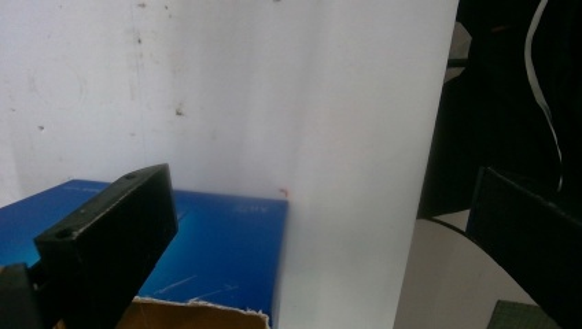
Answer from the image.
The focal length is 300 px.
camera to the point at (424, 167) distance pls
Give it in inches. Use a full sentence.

From where the picture was taken, the point at (424, 167) is about 11.9in away.

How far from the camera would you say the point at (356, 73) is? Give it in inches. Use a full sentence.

The distance from the camera to the point at (356, 73) is 11.0in.

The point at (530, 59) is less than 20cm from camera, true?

no

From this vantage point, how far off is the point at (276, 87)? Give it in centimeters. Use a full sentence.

The distance between the lens and the point at (276, 87) is 28.8cm.

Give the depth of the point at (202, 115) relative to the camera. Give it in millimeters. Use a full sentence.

Measured from the camera, the point at (202, 115) is 300mm away.

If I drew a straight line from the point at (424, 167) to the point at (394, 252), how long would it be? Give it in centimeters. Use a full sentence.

The estimated distance from the point at (394, 252) to the point at (424, 167) is 10.3cm.

